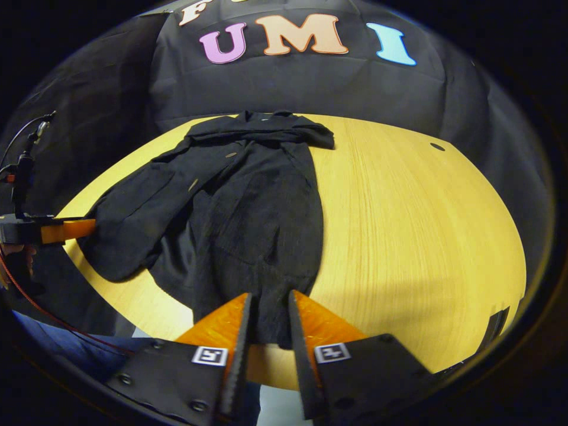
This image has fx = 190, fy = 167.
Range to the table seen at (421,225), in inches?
Roughly 7.9 inches.

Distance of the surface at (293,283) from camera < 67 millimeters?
No.

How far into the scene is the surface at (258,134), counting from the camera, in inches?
13.6 inches from the camera.

